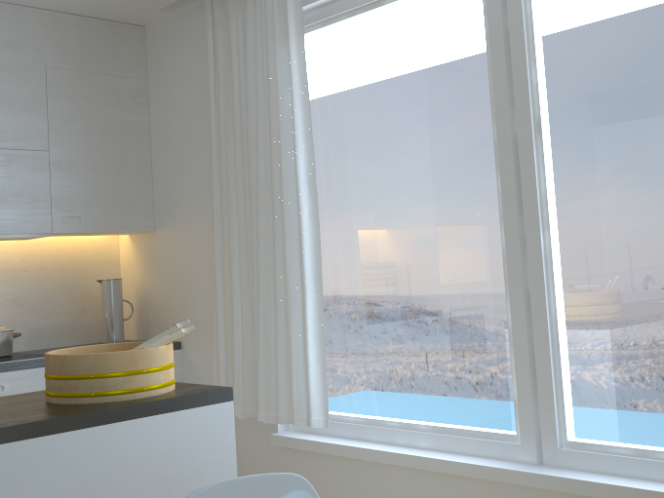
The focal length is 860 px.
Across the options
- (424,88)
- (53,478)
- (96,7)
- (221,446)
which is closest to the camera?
(53,478)

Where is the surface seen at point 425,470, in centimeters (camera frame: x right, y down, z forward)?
(36, 86, 340)

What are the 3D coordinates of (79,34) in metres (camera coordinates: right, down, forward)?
(-1.33, -1.13, 4.49)

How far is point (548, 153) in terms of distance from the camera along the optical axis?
3060mm

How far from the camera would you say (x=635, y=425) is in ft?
9.40

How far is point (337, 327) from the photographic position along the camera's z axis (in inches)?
152

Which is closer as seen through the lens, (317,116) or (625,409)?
(625,409)

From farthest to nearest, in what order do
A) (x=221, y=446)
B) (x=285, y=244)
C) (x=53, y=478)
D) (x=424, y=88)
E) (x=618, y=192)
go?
(x=285, y=244), (x=424, y=88), (x=618, y=192), (x=221, y=446), (x=53, y=478)

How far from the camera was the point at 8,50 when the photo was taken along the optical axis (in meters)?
4.22

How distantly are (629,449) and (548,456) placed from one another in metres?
0.30

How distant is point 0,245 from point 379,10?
2.37 meters

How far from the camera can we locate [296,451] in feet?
12.9

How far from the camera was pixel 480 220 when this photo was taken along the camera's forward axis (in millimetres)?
3284

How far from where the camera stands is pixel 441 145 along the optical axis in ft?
11.2

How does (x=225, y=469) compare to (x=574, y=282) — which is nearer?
(x=225, y=469)

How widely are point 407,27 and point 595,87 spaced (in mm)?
911

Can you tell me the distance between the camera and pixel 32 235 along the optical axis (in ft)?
14.1

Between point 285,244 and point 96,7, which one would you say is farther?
point 96,7

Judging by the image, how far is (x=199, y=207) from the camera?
4442mm

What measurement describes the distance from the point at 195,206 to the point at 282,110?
0.89m

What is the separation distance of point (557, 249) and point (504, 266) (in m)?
0.22

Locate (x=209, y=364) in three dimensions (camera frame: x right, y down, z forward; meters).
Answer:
(-0.62, 0.59, 4.41)

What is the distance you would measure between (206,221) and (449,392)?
163 cm
